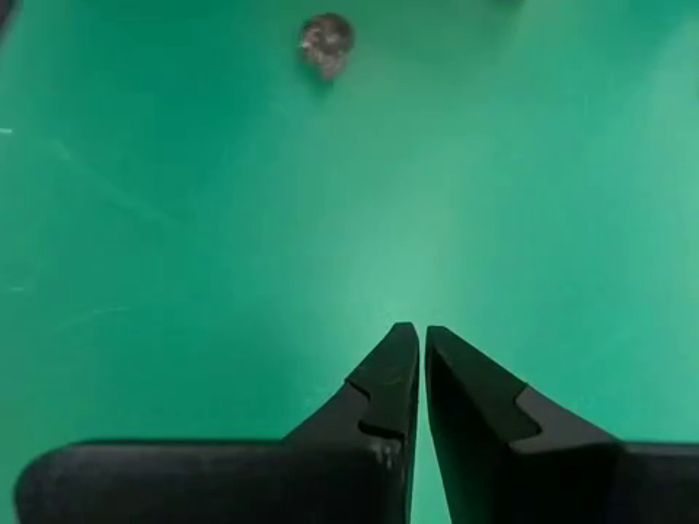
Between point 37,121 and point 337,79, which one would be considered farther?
point 337,79

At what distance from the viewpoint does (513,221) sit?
8.11 inches

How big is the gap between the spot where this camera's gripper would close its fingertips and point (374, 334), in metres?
0.07

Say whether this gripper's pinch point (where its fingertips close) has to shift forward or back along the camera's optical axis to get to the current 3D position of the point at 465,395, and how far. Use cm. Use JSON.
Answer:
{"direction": "back", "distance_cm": 3.9}

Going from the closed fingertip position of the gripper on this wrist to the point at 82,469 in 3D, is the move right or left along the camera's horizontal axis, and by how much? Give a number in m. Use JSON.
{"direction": "left", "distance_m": 0.037}

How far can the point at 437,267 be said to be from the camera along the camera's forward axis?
0.19 metres

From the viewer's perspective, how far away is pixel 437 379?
0.08 meters

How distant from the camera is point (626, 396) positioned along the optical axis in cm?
20.8

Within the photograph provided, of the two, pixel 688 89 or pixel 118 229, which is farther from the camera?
pixel 688 89

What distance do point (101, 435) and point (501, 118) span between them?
200 mm

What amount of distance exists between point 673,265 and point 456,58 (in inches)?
5.86

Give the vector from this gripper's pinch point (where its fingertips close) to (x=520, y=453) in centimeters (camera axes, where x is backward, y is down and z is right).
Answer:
(5.7, 0.2, 0.2)

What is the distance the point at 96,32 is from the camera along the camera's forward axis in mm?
173

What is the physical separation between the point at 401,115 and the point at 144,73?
99 millimetres

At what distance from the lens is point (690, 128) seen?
244 millimetres

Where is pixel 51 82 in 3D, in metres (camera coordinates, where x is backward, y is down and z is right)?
(-0.167, -0.061, -0.101)

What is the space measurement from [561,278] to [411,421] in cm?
16.5

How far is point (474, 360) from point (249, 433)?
0.354 ft

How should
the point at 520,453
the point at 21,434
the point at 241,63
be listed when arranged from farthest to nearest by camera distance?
the point at 241,63 → the point at 21,434 → the point at 520,453

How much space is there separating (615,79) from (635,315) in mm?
121

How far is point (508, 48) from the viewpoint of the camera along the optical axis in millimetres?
219

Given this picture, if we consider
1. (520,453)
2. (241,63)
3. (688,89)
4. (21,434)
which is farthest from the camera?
(688,89)

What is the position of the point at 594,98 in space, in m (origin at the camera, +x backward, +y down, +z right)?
(-0.229, -0.082, 0.123)

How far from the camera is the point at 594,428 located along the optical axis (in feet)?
0.19

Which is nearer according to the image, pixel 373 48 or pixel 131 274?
pixel 131 274

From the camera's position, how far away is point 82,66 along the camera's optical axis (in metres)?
0.17

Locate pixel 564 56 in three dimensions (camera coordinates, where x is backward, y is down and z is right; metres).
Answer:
(-0.228, -0.102, 0.107)
